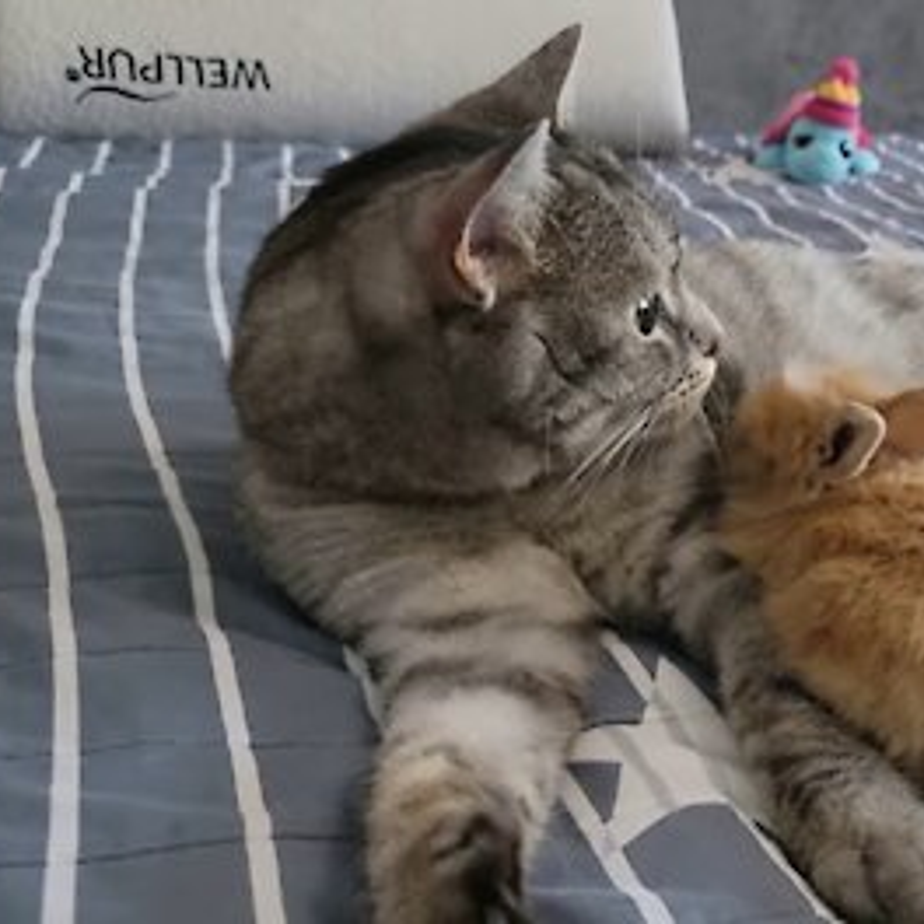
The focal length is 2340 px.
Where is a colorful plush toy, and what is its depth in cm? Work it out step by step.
Location: (820, 131)
Opposite edges: (789, 176), (855, 61)
Apparent span = √((855 - 789)² + (176 - 61)²) = 133 px
True span ≈ 8.0 cm
Depth = focal length · true span / apparent span = 2340 · 8.0 / 133 = 140.8 cm
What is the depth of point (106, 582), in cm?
75.3
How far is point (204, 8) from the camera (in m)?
1.30
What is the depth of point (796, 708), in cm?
71.8
